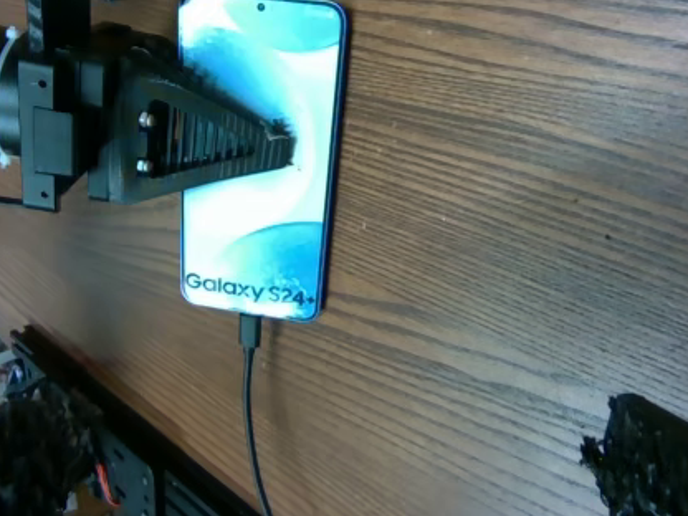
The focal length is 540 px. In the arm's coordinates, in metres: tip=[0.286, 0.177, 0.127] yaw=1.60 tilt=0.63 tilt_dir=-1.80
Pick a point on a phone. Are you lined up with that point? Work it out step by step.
Phone: at (262, 40)
Where the gripper would land, going straight down: (558, 233)
Gap right in the picture ≈ -0.136 m
Gap up in the picture ≈ 0.072 m
Picture right, in the arm's axes = (cos(yaw), sin(yaw)) = (cos(1.60), sin(1.60)) = (-0.029, 1.000)
Picture up, in the arm's axes = (-sin(yaw), cos(yaw)) = (-1.000, -0.029)
Move = gap right * picture right + gap up * picture up = -0.136 * (-0.029, 1.000) + 0.072 * (-1.000, -0.029) = (-0.068, -0.138) m
Goal = tip + move = (0.286, 0.177) + (-0.068, -0.138) = (0.218, 0.039) m
Distance to move = sqrt((-0.068)^2 + (-0.138)^2) = 0.154 m
Lined up (within 0.02 m)? 0.154 >= 0.02, so no
